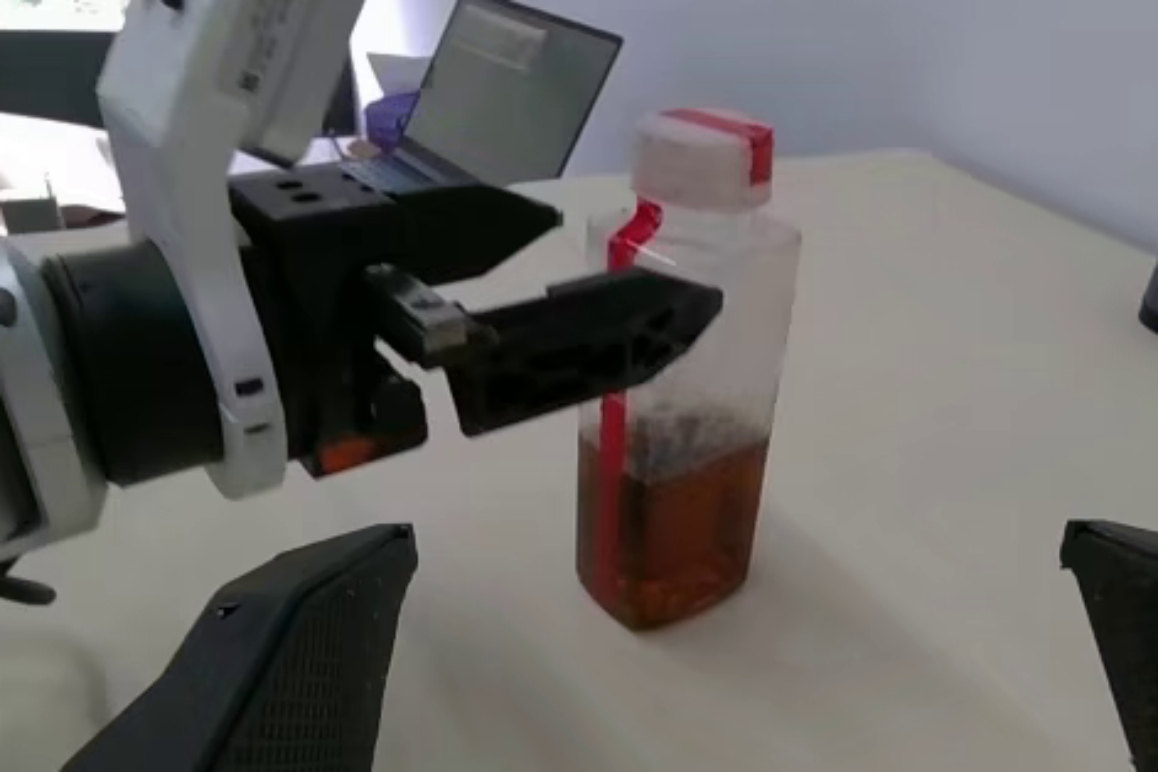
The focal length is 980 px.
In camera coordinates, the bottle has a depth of 11.2 inches.
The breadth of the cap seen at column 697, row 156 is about 1.4 inches.
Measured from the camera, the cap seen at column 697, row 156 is 9.7 inches away.
